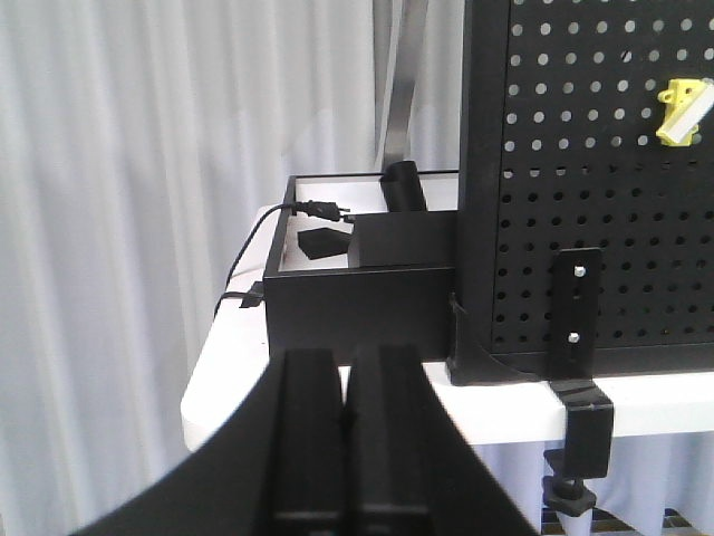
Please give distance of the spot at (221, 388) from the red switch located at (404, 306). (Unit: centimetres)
No red switch in this image
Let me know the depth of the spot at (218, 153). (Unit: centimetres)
Around 106.0cm
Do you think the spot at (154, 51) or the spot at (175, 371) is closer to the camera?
The spot at (154, 51)
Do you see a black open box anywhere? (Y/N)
Y
